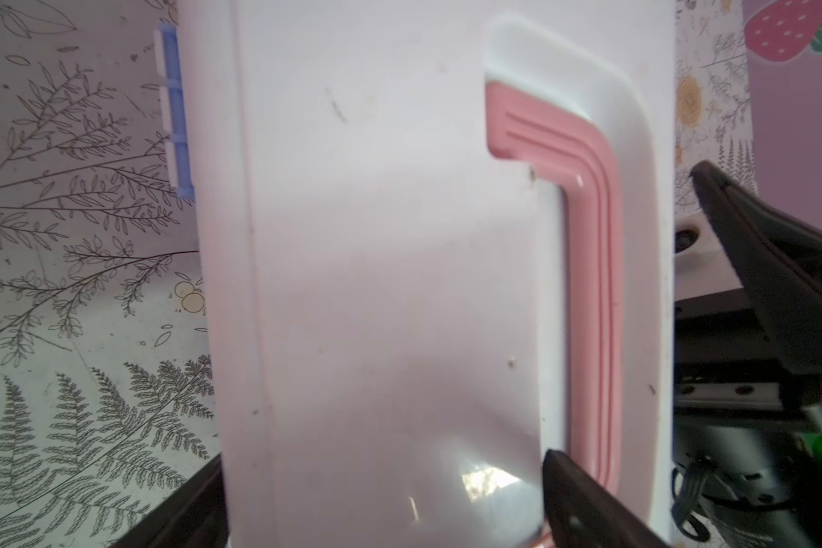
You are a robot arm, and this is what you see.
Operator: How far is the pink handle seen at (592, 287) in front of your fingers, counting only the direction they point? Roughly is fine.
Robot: In the pointing direction, the distance still to close between the jaws and the pink handle seen at (592, 287) is 23 mm.
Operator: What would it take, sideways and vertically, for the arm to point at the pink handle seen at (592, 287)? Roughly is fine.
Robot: For a straight-on approach to the pink handle seen at (592, 287), shift the end effector 62 mm right and 45 mm up.
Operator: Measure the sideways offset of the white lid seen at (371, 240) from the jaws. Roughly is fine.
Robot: The horizontal offset in the image from the tool tip to the white lid seen at (371, 240) is 4 mm left.
